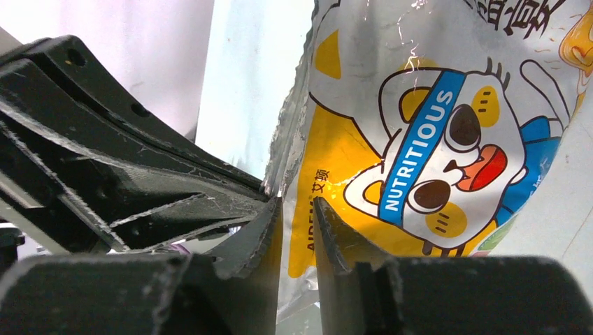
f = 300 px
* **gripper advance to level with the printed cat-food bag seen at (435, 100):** 1.7 inches
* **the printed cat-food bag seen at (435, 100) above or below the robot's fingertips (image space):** Above
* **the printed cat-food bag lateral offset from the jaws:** Right: 2.8 inches
